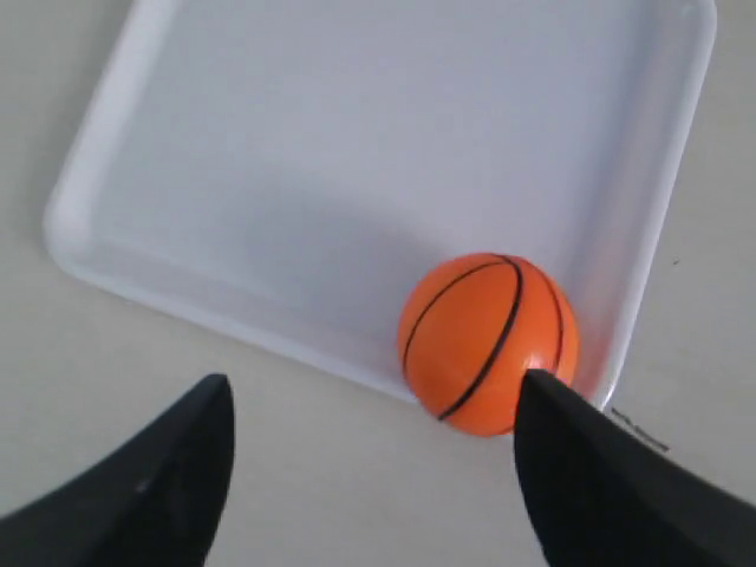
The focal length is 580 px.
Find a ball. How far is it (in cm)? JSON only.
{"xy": [487, 344], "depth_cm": 16.1}
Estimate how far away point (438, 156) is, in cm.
24.6
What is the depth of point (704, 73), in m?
0.227
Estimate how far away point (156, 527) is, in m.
0.079
